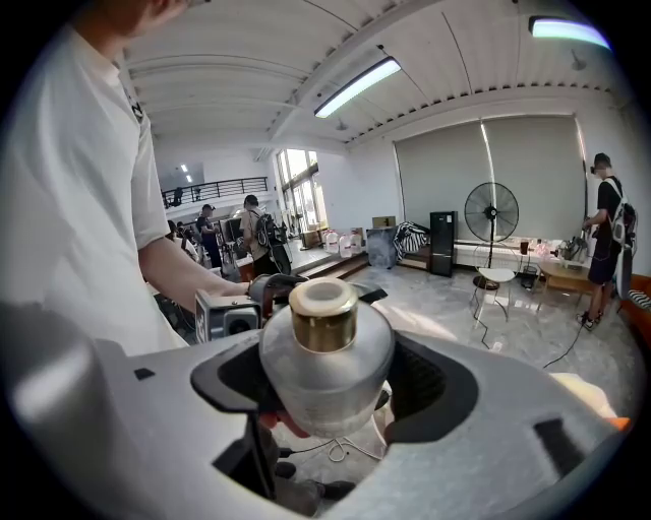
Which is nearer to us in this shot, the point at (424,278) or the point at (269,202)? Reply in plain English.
Out of the point at (424,278) and the point at (269,202), closest to the camera is the point at (424,278).

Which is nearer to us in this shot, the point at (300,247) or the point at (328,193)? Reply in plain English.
Out of the point at (300,247) and the point at (328,193), closest to the camera is the point at (328,193).

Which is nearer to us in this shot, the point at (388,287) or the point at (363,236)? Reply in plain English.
Out of the point at (388,287) and the point at (363,236), closest to the camera is the point at (388,287).

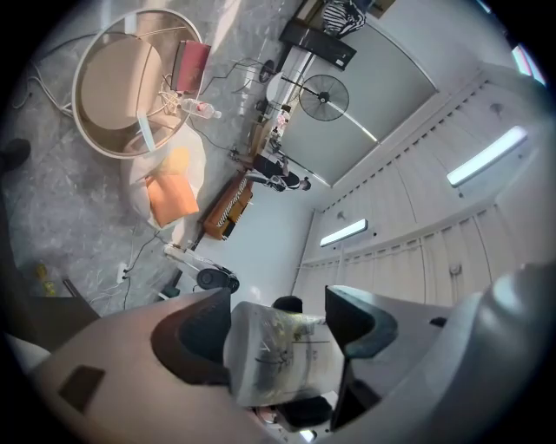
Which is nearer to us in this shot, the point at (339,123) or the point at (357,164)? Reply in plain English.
Out of the point at (339,123) and the point at (357,164), closest to the camera is the point at (339,123).

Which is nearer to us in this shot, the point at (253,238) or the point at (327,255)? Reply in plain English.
Out of the point at (253,238) and the point at (327,255), closest to the camera is the point at (327,255).

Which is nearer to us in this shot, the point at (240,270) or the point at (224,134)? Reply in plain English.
Out of the point at (240,270) and the point at (224,134), closest to the camera is the point at (224,134).

